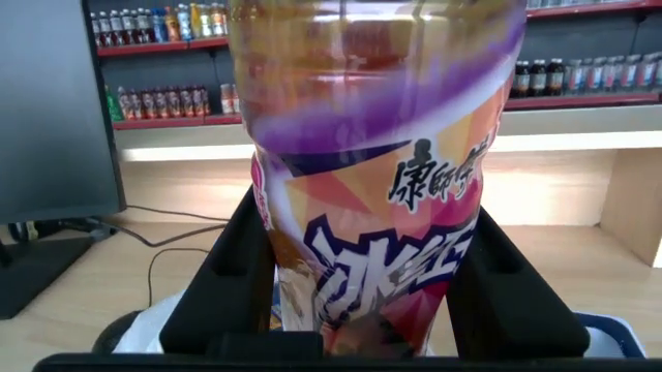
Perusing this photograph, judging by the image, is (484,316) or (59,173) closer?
(484,316)

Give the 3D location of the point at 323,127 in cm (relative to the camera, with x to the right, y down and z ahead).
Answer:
(-0.1, -1.1, 6.2)

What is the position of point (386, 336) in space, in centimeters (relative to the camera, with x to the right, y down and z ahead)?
(1.5, 4.0, 9.1)

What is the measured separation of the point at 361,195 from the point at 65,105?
513mm

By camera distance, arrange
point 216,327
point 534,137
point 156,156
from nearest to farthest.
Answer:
point 216,327 → point 534,137 → point 156,156

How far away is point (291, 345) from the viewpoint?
0.202 feet

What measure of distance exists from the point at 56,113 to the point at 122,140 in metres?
0.082

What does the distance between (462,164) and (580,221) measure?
59.2 centimetres

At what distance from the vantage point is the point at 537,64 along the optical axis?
1.697 m

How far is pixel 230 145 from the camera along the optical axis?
0.442 m

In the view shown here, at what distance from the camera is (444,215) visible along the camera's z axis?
7.2cm

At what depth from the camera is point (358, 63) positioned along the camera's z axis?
0.188 feet

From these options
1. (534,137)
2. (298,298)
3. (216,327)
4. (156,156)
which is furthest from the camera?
(156,156)

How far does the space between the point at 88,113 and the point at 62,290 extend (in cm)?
25.9

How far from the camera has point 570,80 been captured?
1.648m

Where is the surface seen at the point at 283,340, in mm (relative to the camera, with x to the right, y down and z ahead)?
(-8, 28, 62)

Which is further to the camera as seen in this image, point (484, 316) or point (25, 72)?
point (25, 72)

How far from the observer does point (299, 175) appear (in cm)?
6.9

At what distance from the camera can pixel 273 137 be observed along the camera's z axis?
0.067m

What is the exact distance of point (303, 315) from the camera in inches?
3.77

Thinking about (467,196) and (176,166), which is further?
(176,166)

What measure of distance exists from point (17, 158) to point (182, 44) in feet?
4.999

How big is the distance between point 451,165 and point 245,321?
2.03 inches
